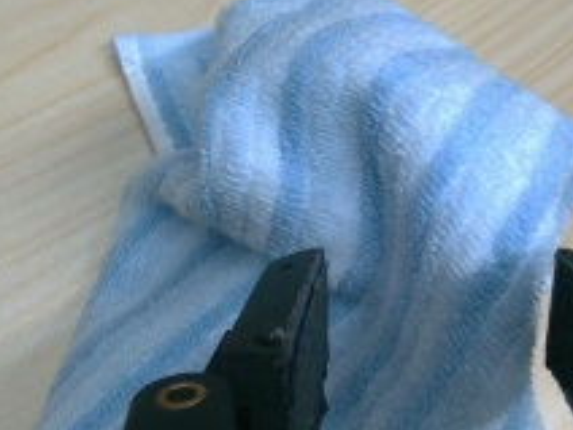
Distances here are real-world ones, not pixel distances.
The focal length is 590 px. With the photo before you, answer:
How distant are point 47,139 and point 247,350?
0.480 ft

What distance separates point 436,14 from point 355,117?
16.6 cm

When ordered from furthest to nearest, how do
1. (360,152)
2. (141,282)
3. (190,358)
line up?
(141,282) → (190,358) → (360,152)

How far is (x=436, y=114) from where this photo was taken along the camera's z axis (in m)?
0.12

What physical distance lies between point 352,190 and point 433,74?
3.0 cm

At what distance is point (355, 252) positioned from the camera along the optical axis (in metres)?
0.13

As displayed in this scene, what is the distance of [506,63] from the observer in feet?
0.86

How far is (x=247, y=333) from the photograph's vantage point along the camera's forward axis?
77 mm

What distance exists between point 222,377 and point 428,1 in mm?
240

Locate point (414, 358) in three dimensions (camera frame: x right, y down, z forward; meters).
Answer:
(0.027, 0.030, 0.118)

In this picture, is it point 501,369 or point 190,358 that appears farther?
point 190,358

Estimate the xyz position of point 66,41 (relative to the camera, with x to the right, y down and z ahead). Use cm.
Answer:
(-7.1, -5.6, 21.3)

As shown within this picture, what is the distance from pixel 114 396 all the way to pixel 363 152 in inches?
3.36

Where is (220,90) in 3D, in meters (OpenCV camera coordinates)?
(-0.014, -0.028, 0.138)

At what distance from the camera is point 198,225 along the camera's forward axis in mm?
174

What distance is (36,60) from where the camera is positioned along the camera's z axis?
0.21 metres

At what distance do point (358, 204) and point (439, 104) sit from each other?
0.03 meters

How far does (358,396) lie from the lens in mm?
119

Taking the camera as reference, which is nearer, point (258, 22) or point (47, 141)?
point (258, 22)

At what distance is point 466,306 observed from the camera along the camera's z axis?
0.09m

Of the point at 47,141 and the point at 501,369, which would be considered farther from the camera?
the point at 47,141

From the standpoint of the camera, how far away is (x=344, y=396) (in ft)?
0.40

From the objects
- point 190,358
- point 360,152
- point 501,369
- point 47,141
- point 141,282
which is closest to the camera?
point 501,369
